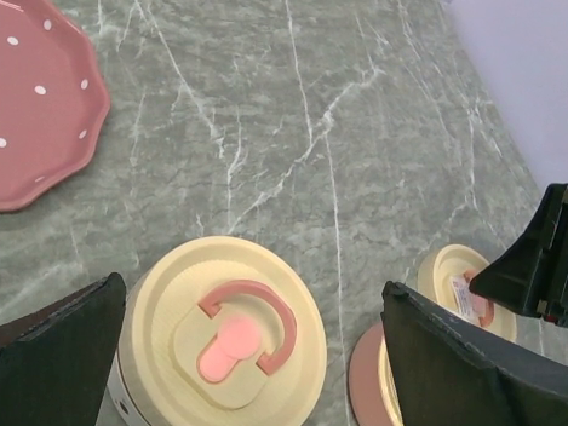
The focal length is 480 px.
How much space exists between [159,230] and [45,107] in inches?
4.30

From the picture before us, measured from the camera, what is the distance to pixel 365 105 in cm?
53.2

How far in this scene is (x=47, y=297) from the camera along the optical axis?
26.6 centimetres

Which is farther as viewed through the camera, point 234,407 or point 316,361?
point 316,361

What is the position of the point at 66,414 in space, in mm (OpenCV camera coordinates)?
(-50, 47, 106)

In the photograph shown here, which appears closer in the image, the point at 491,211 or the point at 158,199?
the point at 158,199

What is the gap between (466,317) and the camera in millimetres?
429

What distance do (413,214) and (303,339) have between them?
257 millimetres

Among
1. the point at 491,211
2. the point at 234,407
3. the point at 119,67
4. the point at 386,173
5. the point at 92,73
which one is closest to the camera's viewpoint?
the point at 234,407

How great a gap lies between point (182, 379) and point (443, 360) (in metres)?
0.16

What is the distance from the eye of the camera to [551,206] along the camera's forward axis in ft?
1.14

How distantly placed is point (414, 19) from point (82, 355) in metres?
0.71

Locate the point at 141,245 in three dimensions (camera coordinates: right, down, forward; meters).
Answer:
(-0.095, 0.021, 0.312)

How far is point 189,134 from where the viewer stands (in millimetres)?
377

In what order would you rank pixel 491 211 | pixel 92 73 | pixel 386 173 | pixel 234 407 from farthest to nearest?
pixel 491 211, pixel 386 173, pixel 92 73, pixel 234 407

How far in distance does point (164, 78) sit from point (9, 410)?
343mm

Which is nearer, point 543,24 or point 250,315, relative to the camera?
point 250,315

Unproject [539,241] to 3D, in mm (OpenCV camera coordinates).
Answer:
(189, 21, 352)

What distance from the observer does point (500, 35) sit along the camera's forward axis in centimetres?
76.9

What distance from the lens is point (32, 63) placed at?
0.32 m

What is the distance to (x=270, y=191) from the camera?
397 millimetres

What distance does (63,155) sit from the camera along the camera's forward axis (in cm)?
29.8

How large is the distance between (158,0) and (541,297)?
40.1cm
